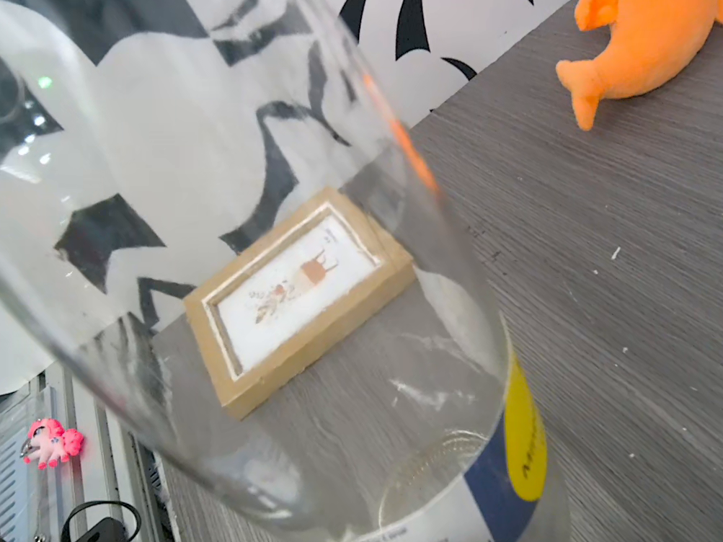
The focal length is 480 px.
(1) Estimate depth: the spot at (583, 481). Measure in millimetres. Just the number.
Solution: 237
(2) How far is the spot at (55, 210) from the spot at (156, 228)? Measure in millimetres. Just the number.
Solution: 18
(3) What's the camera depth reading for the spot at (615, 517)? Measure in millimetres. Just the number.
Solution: 223
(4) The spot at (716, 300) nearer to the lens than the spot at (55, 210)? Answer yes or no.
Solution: No
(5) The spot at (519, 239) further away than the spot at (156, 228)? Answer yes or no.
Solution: Yes
